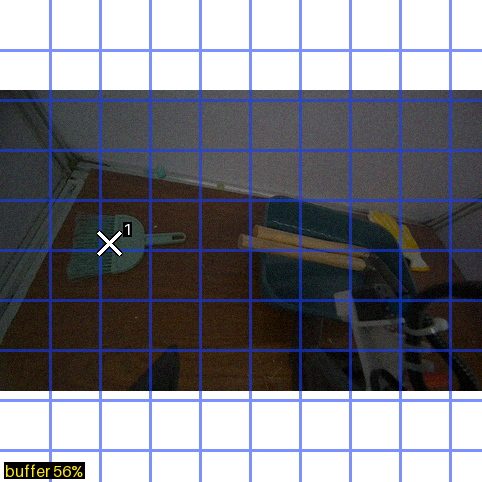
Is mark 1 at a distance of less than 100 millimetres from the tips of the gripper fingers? No.
